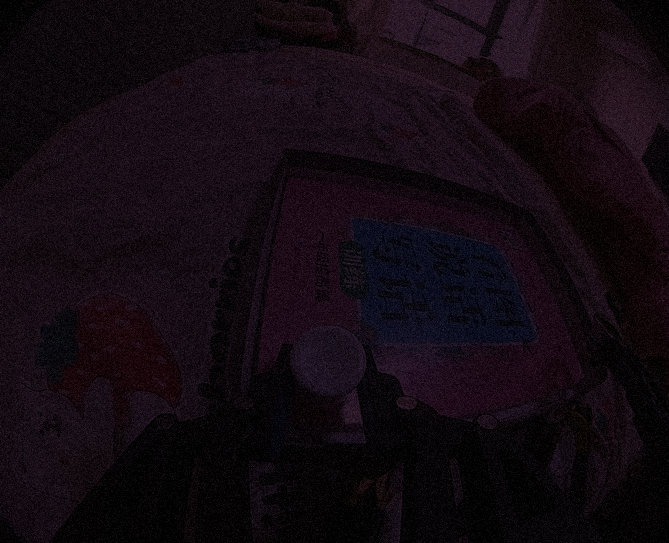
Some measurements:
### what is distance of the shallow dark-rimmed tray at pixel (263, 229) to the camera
16.6 cm.

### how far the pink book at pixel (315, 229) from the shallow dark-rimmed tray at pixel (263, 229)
4.9 cm.

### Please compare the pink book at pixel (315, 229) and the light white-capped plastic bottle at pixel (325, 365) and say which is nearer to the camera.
The light white-capped plastic bottle.

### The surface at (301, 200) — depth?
22.1 cm.

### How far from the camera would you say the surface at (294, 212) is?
21.0 cm.

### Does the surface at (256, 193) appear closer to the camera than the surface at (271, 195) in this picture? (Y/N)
N.

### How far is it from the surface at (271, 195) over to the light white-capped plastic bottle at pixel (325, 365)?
13.7 cm.

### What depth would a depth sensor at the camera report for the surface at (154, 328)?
12.5 cm.

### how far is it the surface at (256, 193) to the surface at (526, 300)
27.0 cm.

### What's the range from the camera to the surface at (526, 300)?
20.9 cm.

